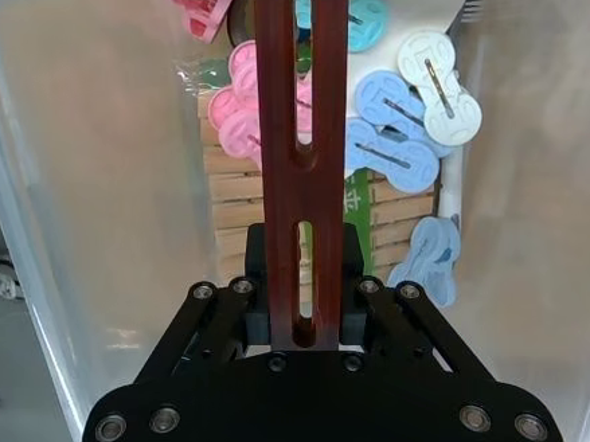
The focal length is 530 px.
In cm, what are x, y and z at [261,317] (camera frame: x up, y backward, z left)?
(-2.7, -15.3, 1.0)

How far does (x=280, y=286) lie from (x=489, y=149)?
19.3cm

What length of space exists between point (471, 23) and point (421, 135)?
0.06 metres

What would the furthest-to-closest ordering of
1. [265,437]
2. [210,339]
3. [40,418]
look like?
1. [40,418]
2. [210,339]
3. [265,437]

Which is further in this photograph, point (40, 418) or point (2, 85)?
point (40, 418)

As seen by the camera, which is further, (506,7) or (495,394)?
(506,7)

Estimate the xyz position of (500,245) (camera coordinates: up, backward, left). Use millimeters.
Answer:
(-14, -323, -122)

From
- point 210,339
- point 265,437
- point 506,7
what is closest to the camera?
point 265,437

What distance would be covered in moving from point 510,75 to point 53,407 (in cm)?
154.6

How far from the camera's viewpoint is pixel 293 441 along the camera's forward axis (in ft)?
0.35

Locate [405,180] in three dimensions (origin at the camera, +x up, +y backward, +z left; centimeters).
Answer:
(1.9, -25.1, -5.1)

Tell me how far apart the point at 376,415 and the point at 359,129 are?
0.501 ft

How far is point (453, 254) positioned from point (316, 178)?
173 millimetres

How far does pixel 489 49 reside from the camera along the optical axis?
0.866ft

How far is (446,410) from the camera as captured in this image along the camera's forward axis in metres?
0.12

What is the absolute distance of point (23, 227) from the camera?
0.593 feet

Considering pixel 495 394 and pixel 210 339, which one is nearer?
pixel 495 394

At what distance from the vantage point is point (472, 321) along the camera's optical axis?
355 millimetres

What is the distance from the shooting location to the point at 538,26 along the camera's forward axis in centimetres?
25.1

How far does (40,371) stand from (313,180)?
4.895 ft

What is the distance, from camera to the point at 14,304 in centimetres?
128.5

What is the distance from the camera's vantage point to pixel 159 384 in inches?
4.65

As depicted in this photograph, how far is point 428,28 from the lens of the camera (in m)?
0.23
